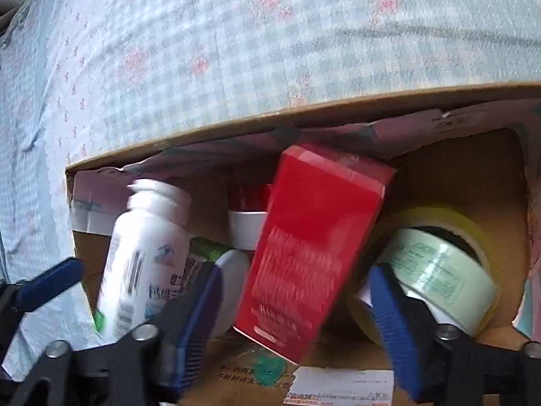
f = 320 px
To fit around the red carton at pixel column 328, row 194, the fingers should spread 4.3 cm.
The straight-line distance between the brown cardboard box at pixel column 474, row 175 and the red carton at pixel column 328, row 194 is 10.7 cm.
The yellow tape roll at pixel column 448, row 220 is at a depth of 15.2 cm.
The camera sees the brown cardboard box at pixel column 474, row 175 at a depth of 17.5 cm.
